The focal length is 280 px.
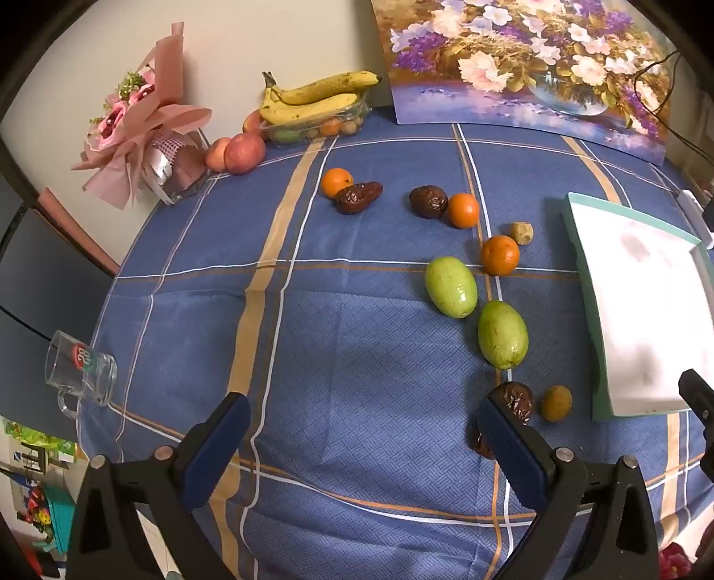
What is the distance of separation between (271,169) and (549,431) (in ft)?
1.596

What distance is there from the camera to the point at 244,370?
23.6cm

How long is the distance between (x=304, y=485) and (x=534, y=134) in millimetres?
550

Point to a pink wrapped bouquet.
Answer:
(138, 130)

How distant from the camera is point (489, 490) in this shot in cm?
15.1

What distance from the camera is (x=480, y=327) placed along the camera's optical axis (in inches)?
7.41

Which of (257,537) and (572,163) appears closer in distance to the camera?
(257,537)

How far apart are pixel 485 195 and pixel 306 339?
0.245 m

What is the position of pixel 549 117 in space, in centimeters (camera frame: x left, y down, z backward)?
(-31.3, -32.7, -28.5)

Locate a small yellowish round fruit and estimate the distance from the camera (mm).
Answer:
(556, 403), 151 mm

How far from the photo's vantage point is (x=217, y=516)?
173 mm

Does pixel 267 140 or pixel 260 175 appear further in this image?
pixel 267 140

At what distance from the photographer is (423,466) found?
0.563 ft

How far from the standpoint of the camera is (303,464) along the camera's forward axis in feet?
0.616

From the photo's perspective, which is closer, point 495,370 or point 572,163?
point 495,370

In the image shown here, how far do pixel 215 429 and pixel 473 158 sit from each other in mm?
379

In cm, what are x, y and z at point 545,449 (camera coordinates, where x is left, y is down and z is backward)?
(-5.8, 4.2, -6.3)

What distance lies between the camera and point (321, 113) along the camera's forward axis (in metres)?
0.345

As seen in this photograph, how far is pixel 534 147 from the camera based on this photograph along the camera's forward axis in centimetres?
29.0
